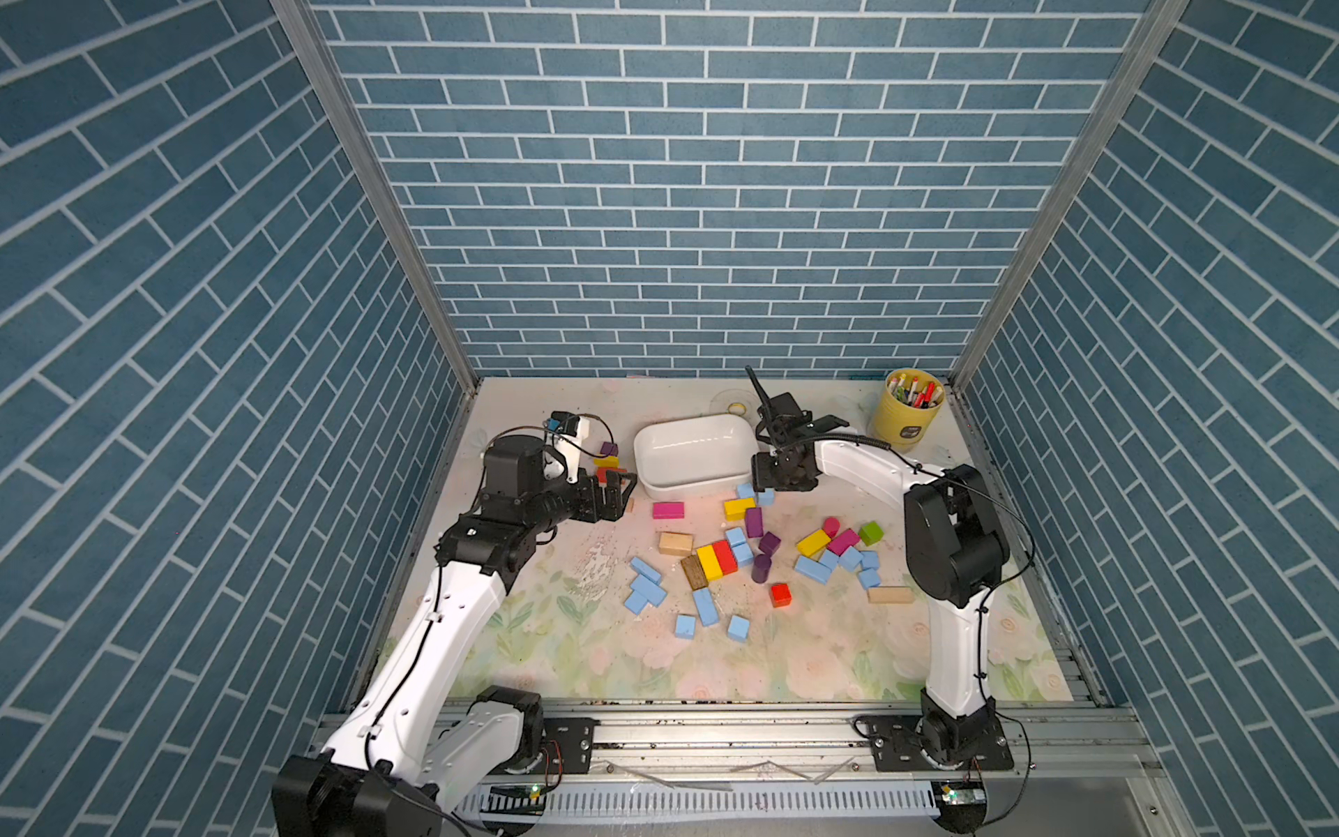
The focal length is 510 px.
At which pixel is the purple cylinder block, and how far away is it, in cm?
(760, 571), 91.5 cm
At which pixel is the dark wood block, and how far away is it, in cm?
(694, 571), 91.7 cm
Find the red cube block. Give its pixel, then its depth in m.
(782, 595), 0.883 m
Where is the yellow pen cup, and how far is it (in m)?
(912, 397), 1.068 m
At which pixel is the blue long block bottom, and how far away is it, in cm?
(708, 612), 87.5 cm
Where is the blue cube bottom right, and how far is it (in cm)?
(740, 628), 83.9 cm
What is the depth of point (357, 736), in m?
0.399
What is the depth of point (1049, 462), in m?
0.970
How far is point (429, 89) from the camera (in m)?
0.796
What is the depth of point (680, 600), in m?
0.895
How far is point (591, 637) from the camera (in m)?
0.856
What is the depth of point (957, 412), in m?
1.221
